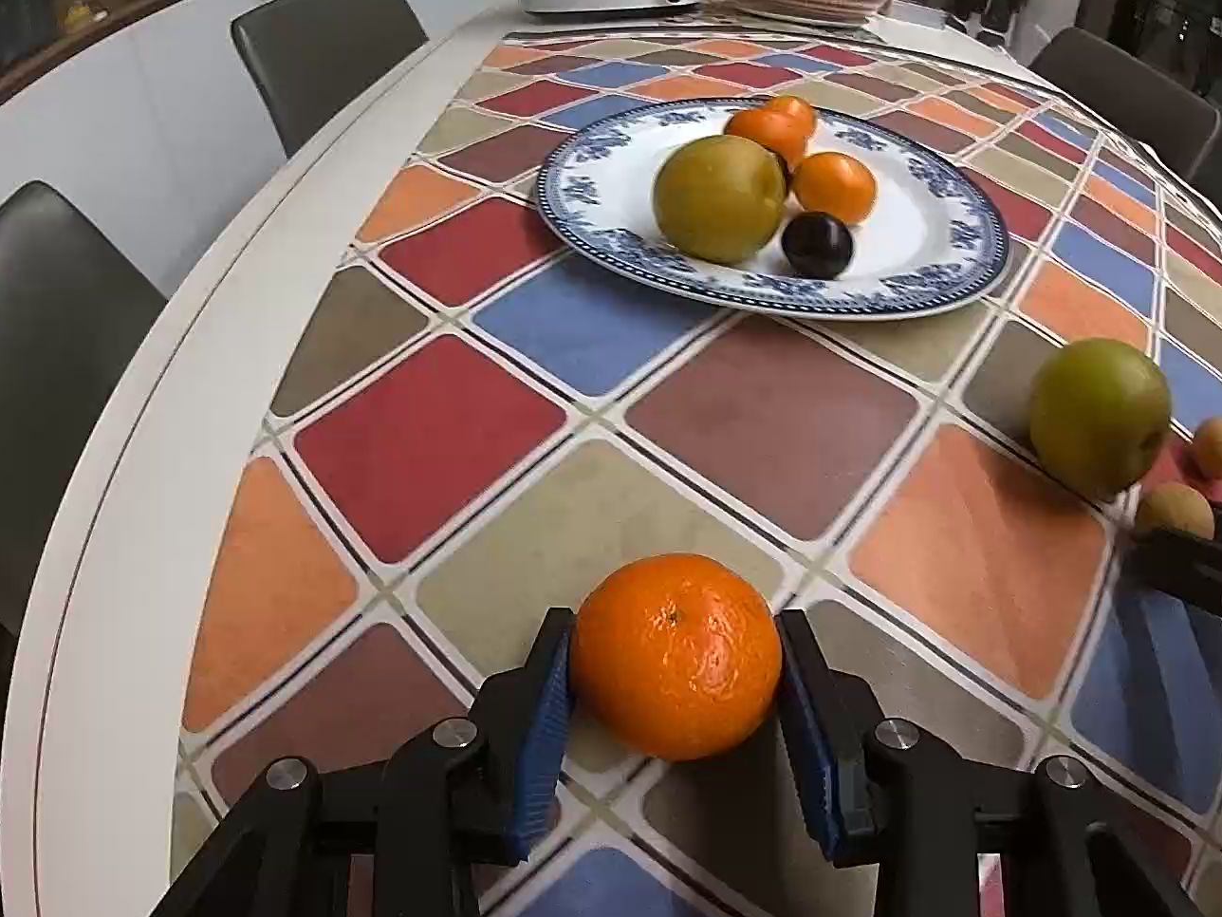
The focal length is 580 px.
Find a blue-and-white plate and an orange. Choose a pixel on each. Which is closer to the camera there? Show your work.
Blue-and-white plate: at (931, 245), depth ≈ 22.1 cm
Orange: at (673, 647), depth ≈ 9.2 cm
Comparison: 9.2 < 22.1
Closer: orange
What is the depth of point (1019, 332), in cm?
19.8
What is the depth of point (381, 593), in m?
0.13
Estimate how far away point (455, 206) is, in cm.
24.4
